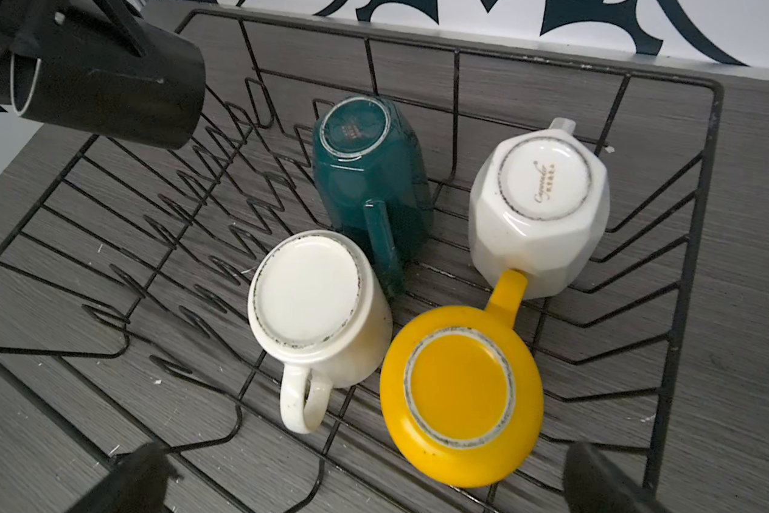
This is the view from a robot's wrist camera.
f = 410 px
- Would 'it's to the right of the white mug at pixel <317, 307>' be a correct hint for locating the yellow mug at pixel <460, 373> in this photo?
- Yes
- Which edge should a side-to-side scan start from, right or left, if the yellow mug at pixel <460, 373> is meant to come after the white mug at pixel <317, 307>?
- Left
